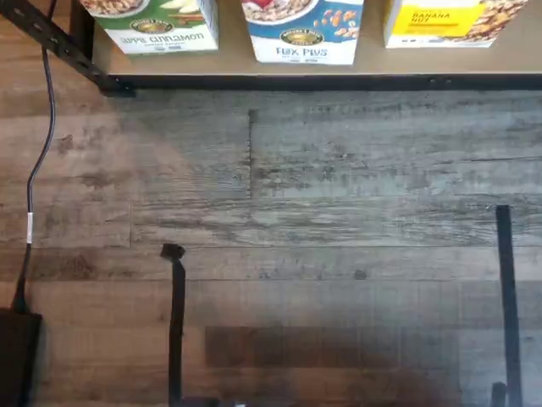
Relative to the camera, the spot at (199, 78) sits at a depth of 27 inches.
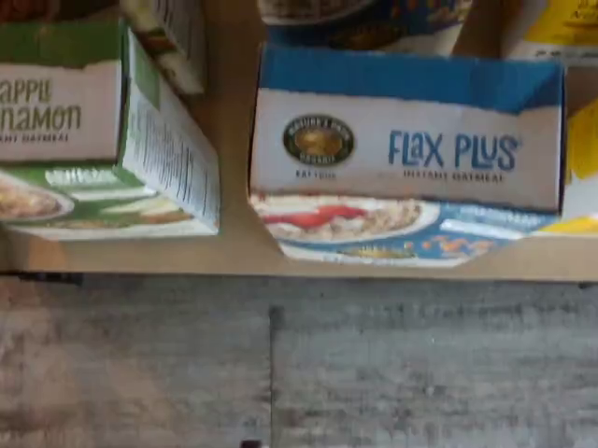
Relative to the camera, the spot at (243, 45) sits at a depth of 17 inches.
